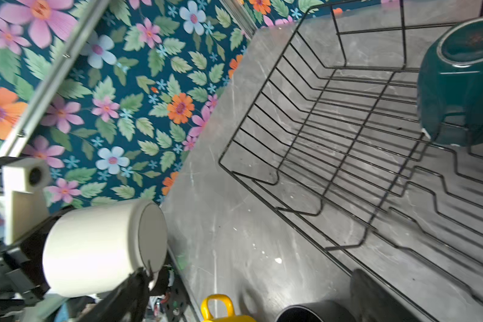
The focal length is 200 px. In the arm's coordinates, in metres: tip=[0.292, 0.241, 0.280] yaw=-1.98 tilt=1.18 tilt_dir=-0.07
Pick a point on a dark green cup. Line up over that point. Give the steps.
Dark green cup: at (471, 78)
Going straight down, the gripper lands at: (372, 296)
Error right in the picture ≈ 0.154 m
Error up in the picture ≈ 0.143 m
Picture right, in the arm's axes = (cos(yaw), sin(yaw)) = (cos(-1.98), sin(-1.98)) = (-0.398, -0.917)
Picture up, in the arm's axes = (-sin(yaw), cos(yaw)) = (0.917, -0.398)
Move = error right * picture right + error up * picture up = 0.154 * (-0.398, -0.917) + 0.143 * (0.917, -0.398) = (0.070, -0.198) m
Goal = tip + move = (0.292, 0.241) + (0.070, -0.198) = (0.362, 0.043) m
Length of the move = sqrt(0.070^2 + (-0.198)^2) = 0.210 m
Already lined up (within 0.02 m)? 0.210 >= 0.02, so no
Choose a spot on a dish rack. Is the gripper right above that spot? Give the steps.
Dish rack: at (336, 129)
Going straight down, the gripper lands at: (372, 296)
Error right in the picture ≈ 0.022 m (measured in the arm's xy plane; from this camera angle, the point appears left of the landing spot)
Error up in the picture ≈ 0.255 m
Picture right, in the arm's axes = (cos(yaw), sin(yaw)) = (cos(-1.98), sin(-1.98)) = (-0.398, -0.917)
Picture up, in the arm's axes = (-sin(yaw), cos(yaw)) = (0.917, -0.398)
Move = error right * picture right + error up * picture up = 0.022 * (-0.398, -0.917) + 0.255 * (0.917, -0.398) = (0.225, -0.122) m
Goal = tip + move = (0.292, 0.241) + (0.225, -0.122) = (0.517, 0.119) m
Length of the move = sqrt(0.225^2 + (-0.122)^2) = 0.256 m
Lined up (within 0.02 m)? 0.256 >= 0.02, so no
